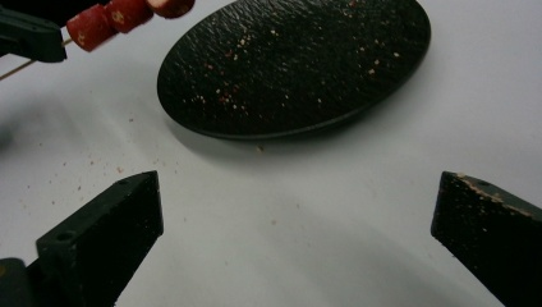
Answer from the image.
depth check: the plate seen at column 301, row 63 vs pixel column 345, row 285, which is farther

The plate seen at column 301, row 63.

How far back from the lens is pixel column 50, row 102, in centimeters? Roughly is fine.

Roughly 29 cm.

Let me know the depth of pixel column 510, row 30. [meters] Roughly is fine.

Roughly 0.19 m.

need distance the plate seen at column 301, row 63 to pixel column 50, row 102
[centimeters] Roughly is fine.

Roughly 27 cm.

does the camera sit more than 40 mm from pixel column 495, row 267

Yes.

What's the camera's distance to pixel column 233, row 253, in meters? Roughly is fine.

Roughly 0.14 m.

